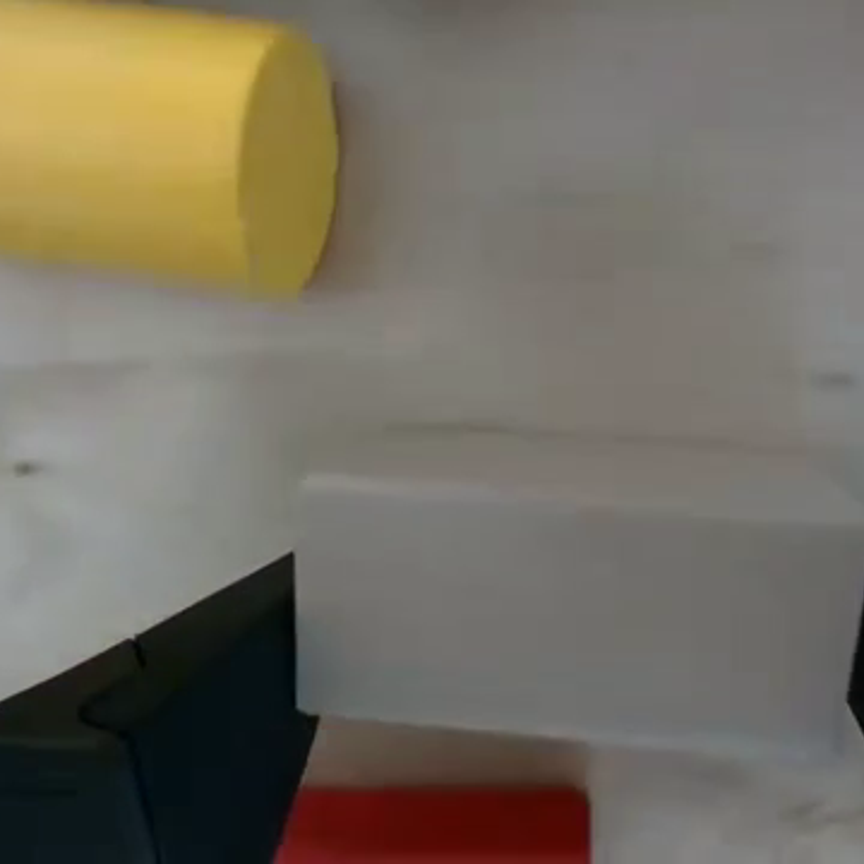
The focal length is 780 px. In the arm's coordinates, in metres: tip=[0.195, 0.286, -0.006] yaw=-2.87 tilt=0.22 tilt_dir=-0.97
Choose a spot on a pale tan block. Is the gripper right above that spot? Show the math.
Pale tan block: at (574, 596)
Spot straight below the gripper: (578, 575)
Gap right in the image ≈ -0.001 m
Gap up in the image ≈ 0.007 m, ignoring height (the point only appears below the landing spot because of the viewpoint)
Image right, in the arm's axes = (cos(yaw), sin(yaw)) = (cos(-2.87), sin(-2.87)) = (-0.963, -0.268)
Image up, in the arm's axes = (-sin(yaw), cos(yaw)) = (0.268, -0.963)
Move = gap right × image right + gap up × image up = -0.001 × (-0.963, -0.268) + 0.007 × (0.268, -0.963) = (0.003, -0.006) m
Goal = tip + move = (0.195, 0.286) + (0.003, -0.006) = (0.198, 0.280) m
Distance to move = √(0.003² + (-0.006)²) = 0.007 m
Lined up (within 0.02 m)? 0.007 < 0.02, so yes
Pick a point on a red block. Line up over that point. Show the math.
Red block: at (433, 824)
Spot straight below the gripper: (578, 575)
Gap right in the image ≈ -0.022 m
Gap up in the image ≈ -0.043 m
Image right, in the arm's axes = (cos(yaw), sin(yaw)) = (cos(-2.87), sin(-2.87)) = (-0.963, -0.268)
Image up, in the arm's axes = (-sin(yaw), cos(yaw)) = (0.268, -0.963)
Move = gap right × image right + gap up × image up = -0.022 × (-0.963, -0.268) + (-0.043) × (0.268, -0.963) = (0.010, 0.047) m
Goal = tip + move = (0.195, 0.286) + (0.010, 0.047) = (0.205, 0.333) m
Distance to move = √(0.010² + 0.047²) = 0.048 m
Lined up to begin with (within 0.02 m)? 0.048 ≥ 0.02, so no
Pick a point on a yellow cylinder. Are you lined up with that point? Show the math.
Yellow cylinder: at (44, 133)
Spot straight below the gripper: (578, 575)
Gap right in the image ≈ -0.058 m
Gap up in the image ≈ 0.054 m
Image right, in the arm's axes = (cos(yaw), sin(yaw)) = (cos(-2.87), sin(-2.87)) = (-0.963, -0.268)
Image up, in the arm's axes = (-sin(yaw), cos(yaw)) = (0.268, -0.963)
Move = gap right × image right + gap up × image up = -0.058 × (-0.963, -0.268) + 0.054 × (0.268, -0.963) = (0.070, -0.036) m
Goal = tip + move = (0.195, 0.286) + (0.070, -0.036) = (0.265, 0.250) m
Distance to move = √(0.070² + (-0.036)²) = 0.079 m
Lined up (within 0.02 m)? 0.079 ≥ 0.02, so no
